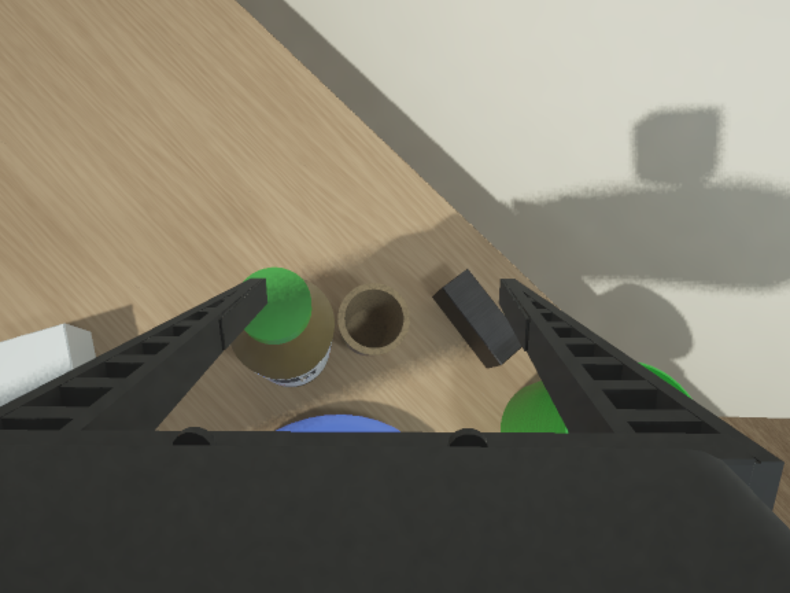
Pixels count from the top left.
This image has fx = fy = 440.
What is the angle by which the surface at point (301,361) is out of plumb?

Around 21 degrees

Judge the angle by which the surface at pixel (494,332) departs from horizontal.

Around 0 degrees

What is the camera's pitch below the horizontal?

Around 74 degrees

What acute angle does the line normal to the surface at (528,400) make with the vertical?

Around 85 degrees

